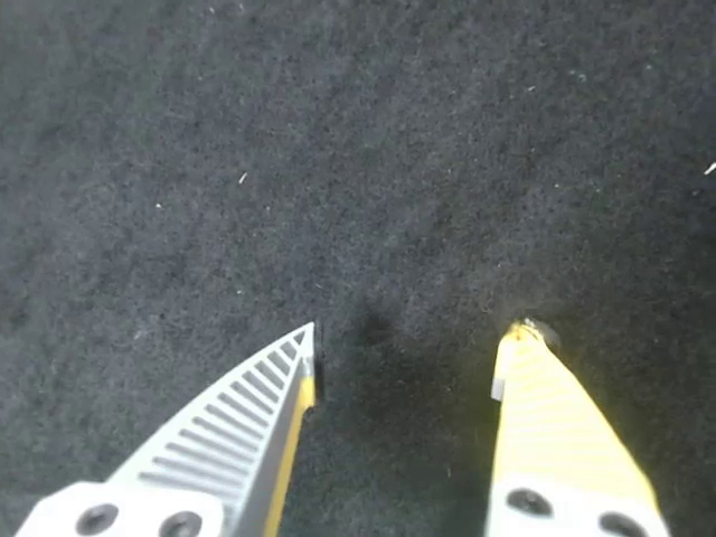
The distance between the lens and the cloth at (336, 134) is 136 mm.
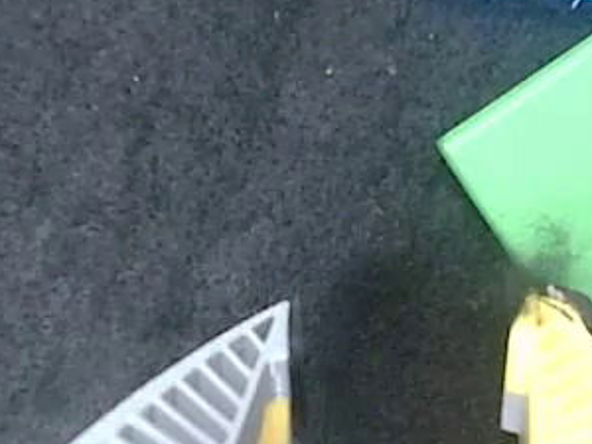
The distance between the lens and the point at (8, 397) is 139 mm.
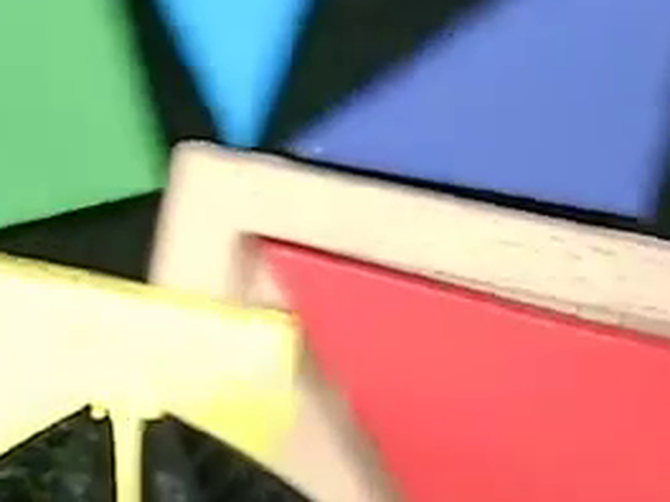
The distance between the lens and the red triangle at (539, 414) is 167 mm.
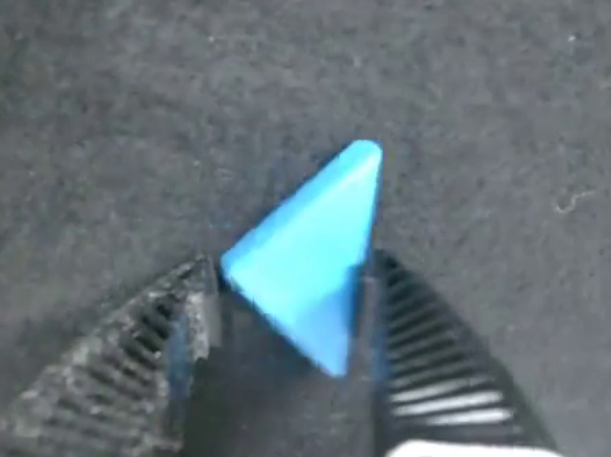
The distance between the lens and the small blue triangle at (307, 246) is 118 mm.
